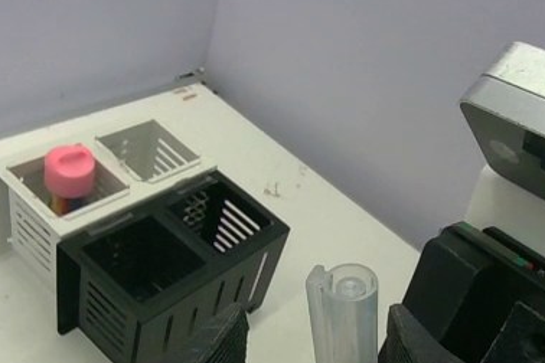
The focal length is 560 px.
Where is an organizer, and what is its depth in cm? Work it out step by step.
Position in the image: (146, 275)
Endpoints: (58, 326), (275, 217)
Apparent size = sqrt((275 - 58)^2 + (326 - 217)^2) = 243 px
True size: about 23.5 cm
Depth = focal length * true size / apparent size = 560 * 23.5 / 243 = 54.2 cm
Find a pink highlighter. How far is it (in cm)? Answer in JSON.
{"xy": [68, 166], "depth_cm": 50.1}
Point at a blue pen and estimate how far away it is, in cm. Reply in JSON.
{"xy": [340, 293], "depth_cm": 11.7}
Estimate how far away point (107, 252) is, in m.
0.502
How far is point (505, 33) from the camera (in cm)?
68.1
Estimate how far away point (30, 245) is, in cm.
54.2
